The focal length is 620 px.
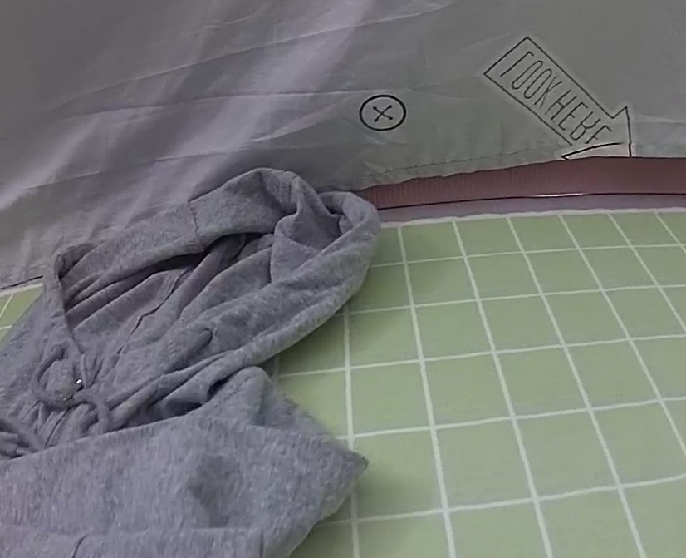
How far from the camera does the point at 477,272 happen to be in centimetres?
37.8

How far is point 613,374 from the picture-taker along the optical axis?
0.292 m

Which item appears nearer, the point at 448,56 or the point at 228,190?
the point at 448,56

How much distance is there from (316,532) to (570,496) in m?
0.109

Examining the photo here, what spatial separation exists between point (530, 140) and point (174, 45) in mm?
252

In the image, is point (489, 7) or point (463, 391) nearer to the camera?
point (463, 391)

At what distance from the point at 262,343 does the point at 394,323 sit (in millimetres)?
81

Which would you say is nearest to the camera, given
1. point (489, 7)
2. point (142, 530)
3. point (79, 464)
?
point (142, 530)

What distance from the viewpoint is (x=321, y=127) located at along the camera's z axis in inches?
15.87

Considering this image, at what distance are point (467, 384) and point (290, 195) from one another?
0.182 m

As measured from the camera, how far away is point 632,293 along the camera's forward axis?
13.57 inches

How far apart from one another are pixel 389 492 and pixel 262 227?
0.722ft

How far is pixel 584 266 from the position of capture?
372mm

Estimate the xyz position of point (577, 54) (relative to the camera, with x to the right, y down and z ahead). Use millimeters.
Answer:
(149, -157, 375)

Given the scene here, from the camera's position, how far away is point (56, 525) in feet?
0.727

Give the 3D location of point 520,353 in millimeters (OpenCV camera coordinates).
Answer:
(92, 37, 312)

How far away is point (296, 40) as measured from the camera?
380mm

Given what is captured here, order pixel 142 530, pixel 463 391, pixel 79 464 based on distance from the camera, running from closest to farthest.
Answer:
1. pixel 142 530
2. pixel 79 464
3. pixel 463 391

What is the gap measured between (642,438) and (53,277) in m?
0.378

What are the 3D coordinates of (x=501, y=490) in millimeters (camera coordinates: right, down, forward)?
(67, 88, 245)

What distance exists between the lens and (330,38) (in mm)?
373

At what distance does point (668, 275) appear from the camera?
1.166 feet
